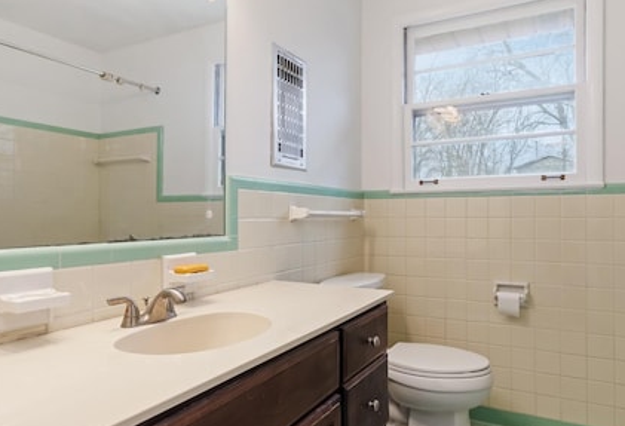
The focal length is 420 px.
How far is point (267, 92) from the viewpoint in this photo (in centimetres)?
169

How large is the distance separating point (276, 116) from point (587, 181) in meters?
1.48

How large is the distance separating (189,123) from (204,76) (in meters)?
0.18

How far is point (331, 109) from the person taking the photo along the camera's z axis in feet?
7.09

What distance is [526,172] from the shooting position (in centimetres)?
209

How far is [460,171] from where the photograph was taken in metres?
2.26

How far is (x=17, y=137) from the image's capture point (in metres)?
0.98

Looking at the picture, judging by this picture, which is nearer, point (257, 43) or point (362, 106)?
point (257, 43)

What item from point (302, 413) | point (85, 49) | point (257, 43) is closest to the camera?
point (302, 413)

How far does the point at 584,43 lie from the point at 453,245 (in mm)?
1166

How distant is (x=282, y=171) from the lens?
5.81 feet

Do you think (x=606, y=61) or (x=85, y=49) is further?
(x=606, y=61)

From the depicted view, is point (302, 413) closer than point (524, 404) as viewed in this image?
Yes

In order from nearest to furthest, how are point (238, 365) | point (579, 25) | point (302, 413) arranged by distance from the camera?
point (238, 365), point (302, 413), point (579, 25)

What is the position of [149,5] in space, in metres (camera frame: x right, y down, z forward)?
(-0.51, -0.64, 1.31)

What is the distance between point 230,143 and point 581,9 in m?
1.83

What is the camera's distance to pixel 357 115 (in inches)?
95.6

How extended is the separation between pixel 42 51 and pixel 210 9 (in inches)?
23.7

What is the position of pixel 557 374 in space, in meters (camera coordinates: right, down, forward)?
(1.19, 0.78, 1.98)

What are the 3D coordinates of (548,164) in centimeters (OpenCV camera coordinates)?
(119, -24, 206)

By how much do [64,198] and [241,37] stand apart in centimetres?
87

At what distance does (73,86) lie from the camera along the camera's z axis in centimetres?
111

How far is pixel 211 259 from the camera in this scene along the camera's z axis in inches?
54.8
